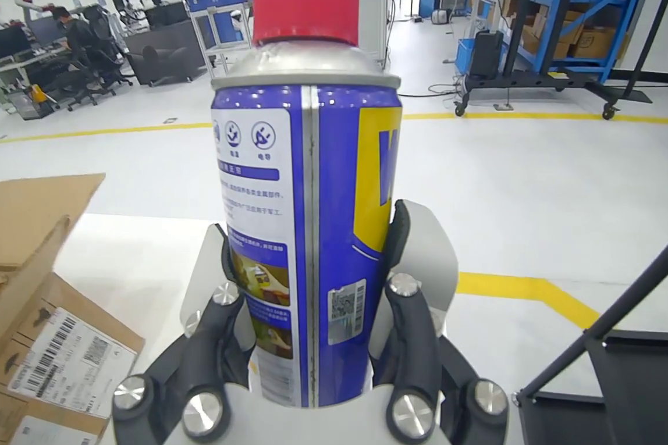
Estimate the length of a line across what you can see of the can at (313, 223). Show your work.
Actual size ~ 5.6 cm
Endpoints: (227, 223), (388, 223)
Size in pixels = 388 - 227 = 161 px
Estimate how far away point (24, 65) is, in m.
3.23
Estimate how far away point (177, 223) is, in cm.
52.0
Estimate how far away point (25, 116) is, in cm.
351.0
